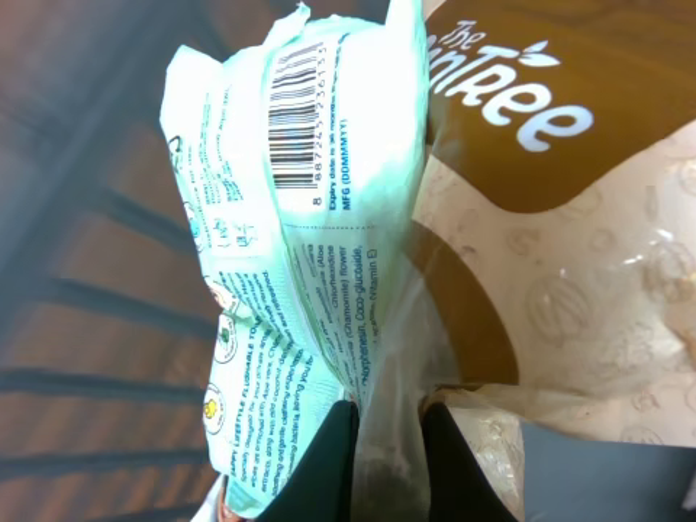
I want to know how far the surface at (x=480, y=487) is from the surface at (x=438, y=419). (Unit: cm) Just the number. 2.0
What is the distance between the camera and the surface at (x=413, y=466)? (Unit: cm) Just the number. 7.3
What's the as-the-crow-flies distance from the surface at (x=396, y=499) to the surface at (x=315, y=493)? (Unit: cm) Just the number. 1.8
Give me the direct distance from the surface at (x=350, y=489) to the surface at (x=413, y=466). (Unit: cm) Just the number. 1.0
Quick sanity check: the surface at (x=315, y=493) more than 12 centimeters out from the camera? nope
What's the distance from my viewpoint to the surface at (x=480, y=487)? (Unit: cm) Just the number. 6.0
please estimate depth for the surface at (x=396, y=499)
(Unit: cm) Just the number. 7.3
